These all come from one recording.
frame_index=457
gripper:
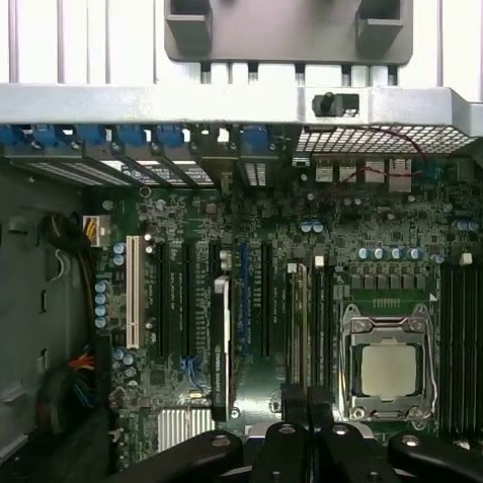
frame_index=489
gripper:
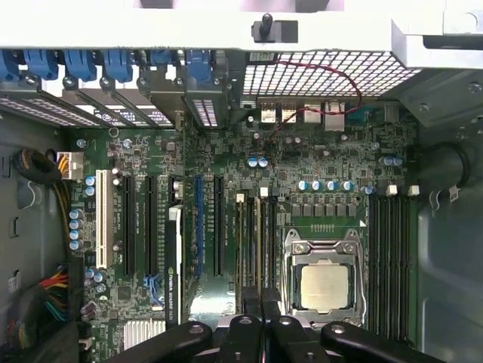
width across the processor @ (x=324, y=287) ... 4.4 cm.
